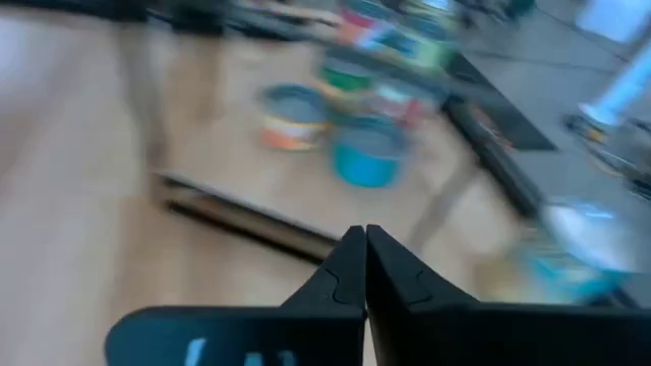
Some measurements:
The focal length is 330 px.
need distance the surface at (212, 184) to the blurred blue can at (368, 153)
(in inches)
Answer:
5.1 in
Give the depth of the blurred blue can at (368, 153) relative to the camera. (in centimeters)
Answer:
27.5 cm
